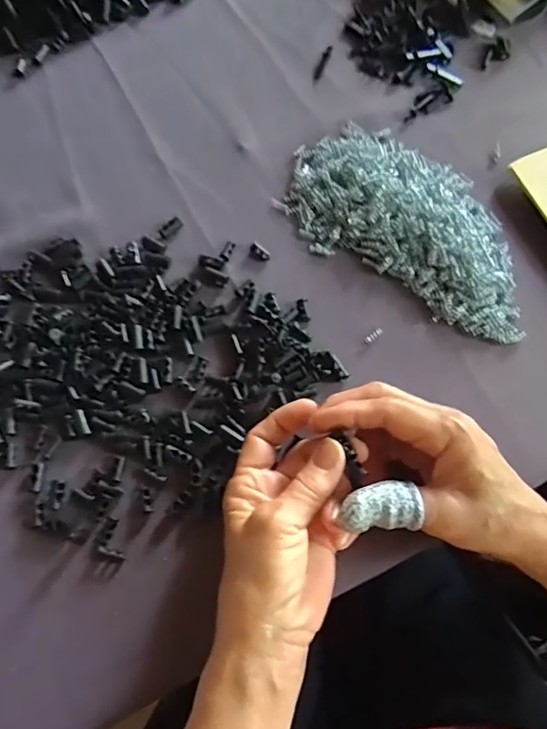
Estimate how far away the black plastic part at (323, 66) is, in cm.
42.1
